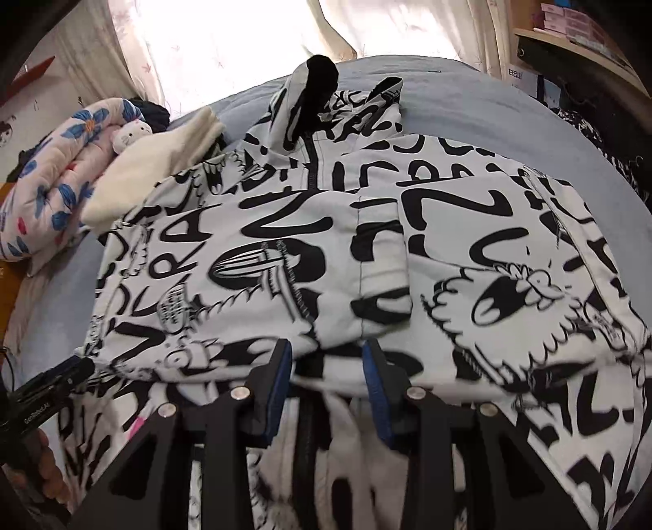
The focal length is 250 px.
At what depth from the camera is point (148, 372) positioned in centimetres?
17.4

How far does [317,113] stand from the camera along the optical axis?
328mm

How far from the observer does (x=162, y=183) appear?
0.947ft

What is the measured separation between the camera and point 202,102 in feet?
2.874

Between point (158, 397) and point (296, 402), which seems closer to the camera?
point (296, 402)

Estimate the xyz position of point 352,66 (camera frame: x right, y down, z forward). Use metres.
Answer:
(0.092, -0.766, 0.649)

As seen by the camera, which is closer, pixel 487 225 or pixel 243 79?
pixel 487 225

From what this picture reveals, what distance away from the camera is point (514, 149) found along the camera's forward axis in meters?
0.249

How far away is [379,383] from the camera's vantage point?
0.280ft

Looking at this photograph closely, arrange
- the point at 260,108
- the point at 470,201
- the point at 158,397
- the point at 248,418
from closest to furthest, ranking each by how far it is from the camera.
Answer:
the point at 248,418 → the point at 158,397 → the point at 470,201 → the point at 260,108

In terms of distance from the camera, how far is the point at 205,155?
1.253 ft

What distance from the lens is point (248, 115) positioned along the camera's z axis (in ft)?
1.702

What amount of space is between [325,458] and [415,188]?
0.756ft

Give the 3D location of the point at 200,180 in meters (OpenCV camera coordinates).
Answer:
(-0.184, -0.146, 0.312)

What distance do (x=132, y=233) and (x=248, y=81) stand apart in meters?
1.024

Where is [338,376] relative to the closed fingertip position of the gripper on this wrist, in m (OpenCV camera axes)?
(0.006, 0.018, 0.007)

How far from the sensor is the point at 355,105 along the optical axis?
1.331 feet

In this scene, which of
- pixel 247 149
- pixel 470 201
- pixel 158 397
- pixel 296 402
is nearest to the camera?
pixel 296 402

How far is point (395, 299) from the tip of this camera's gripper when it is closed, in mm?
54

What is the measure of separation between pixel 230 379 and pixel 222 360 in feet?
0.048

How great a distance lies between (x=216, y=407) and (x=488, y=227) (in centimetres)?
22.4

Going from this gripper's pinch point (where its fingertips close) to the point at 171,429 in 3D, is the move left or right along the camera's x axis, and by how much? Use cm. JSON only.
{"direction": "left", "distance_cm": 4.8}

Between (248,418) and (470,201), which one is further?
(470,201)

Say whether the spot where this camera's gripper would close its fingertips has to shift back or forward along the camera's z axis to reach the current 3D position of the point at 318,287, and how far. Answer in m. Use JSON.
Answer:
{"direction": "forward", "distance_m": 0.043}

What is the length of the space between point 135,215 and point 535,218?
0.502 m

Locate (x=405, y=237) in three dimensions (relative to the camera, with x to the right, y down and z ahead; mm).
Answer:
(65, -36, 197)
